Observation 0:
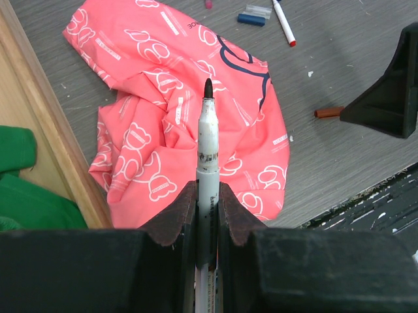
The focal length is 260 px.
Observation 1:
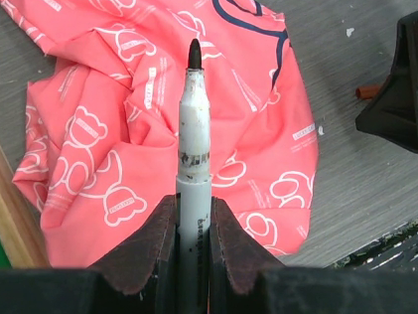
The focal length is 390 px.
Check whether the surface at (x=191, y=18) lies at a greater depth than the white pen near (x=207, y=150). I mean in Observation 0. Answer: Yes
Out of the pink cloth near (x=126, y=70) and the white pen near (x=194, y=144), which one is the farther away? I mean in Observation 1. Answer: Out of the pink cloth near (x=126, y=70) and the white pen near (x=194, y=144), the one further from the camera is the pink cloth.
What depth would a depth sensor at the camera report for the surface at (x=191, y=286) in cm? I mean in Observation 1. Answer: Looking through the camera, the surface at (x=191, y=286) is about 11.2 cm away.
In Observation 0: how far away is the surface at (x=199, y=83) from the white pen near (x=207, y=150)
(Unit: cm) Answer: Measured in 3D, the distance from the white pen near (x=207, y=150) to the surface at (x=199, y=83) is 24.2 cm.
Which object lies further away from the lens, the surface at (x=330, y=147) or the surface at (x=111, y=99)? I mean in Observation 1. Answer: Of the surface at (x=330, y=147) and the surface at (x=111, y=99), the more distant from the viewpoint is the surface at (x=330, y=147).
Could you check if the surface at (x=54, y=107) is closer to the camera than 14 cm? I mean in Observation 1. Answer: No
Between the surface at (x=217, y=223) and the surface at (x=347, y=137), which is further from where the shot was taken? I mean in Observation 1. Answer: Of the two, the surface at (x=347, y=137) and the surface at (x=217, y=223), the farther is the surface at (x=347, y=137).
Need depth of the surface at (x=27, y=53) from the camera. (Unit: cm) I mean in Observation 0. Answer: The surface at (x=27, y=53) sits 34.3 cm from the camera.
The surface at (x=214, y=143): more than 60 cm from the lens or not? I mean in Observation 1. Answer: No
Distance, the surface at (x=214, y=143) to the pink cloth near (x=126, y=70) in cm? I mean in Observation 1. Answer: Going straight from the surface at (x=214, y=143) to the pink cloth near (x=126, y=70) covers 9.1 cm.
